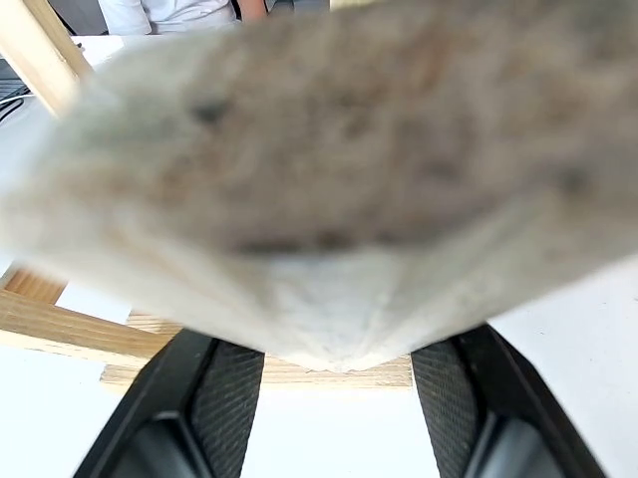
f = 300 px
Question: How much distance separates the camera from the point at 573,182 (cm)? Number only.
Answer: 6.1

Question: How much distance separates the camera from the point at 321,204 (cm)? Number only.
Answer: 6.5

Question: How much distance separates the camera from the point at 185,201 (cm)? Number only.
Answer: 6.9

